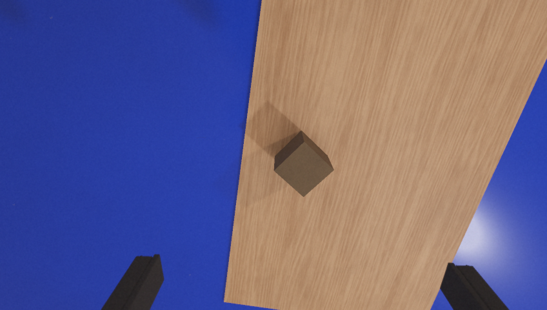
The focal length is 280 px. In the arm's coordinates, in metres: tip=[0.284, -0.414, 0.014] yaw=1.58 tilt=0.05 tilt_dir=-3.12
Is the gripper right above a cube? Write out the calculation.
Cube: at (302, 164)
Where the gripper would land: (292, 173)
Gap right in the picture ≈ 0.007 m
Gap up in the picture ≈ 0.007 m
Picture right, in the arm's axes = (cos(yaw), sin(yaw)) = (cos(1.58), sin(1.58)) = (-0.009, 1.000)
Picture up, in the arm's axes = (-sin(yaw), cos(yaw)) = (-1.000, -0.009)
Move = gap right × picture right + gap up × picture up = 0.007 × (-0.009, 1.000) + 0.007 × (-1.000, -0.009) = (-0.007, 0.007) m
Target = tip + move = (0.284, -0.414) + (-0.007, 0.007) = (0.277, -0.407) m
Length of the move = √((-0.007)² + 0.007²) = 0.010 m
Lined up (within 0.02 m)? 0.010 < 0.02, so yes
